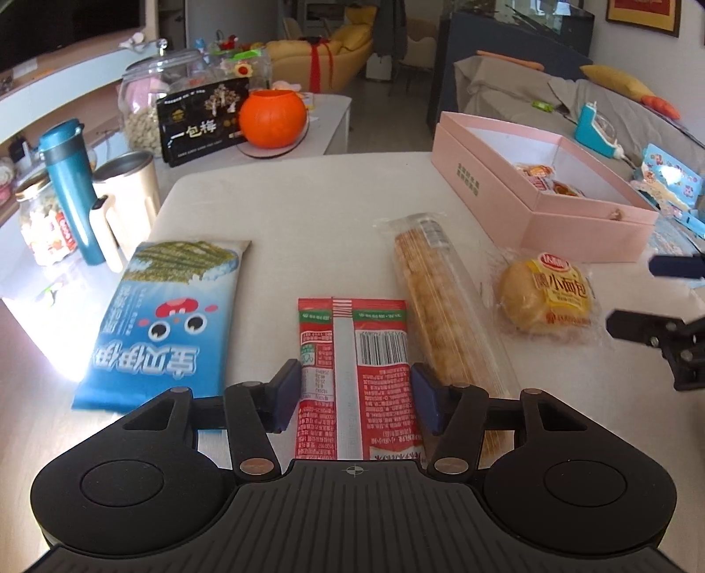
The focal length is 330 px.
* **the small bread bun @ <543, 297> camera distance:** 0.174 meters
* **the blue seaweed packet @ <163, 317> camera distance:** 0.167 meters
* **the white table @ <286, 207> camera distance:** 0.280 meters
* **the cream mug @ <127, 193> camera distance:** 0.318 meters
* **the black packet @ <203, 124> camera distance:** 0.621 meters
* **the long biscuit stick pack @ <445, 304> camera distance:** 0.169 meters
* **depth at the spot at <373, 312>:** 0.177 meters
* **the blue seaweed packet @ <163, 317> to the cream mug @ <127, 193> straight line:** 0.260 meters
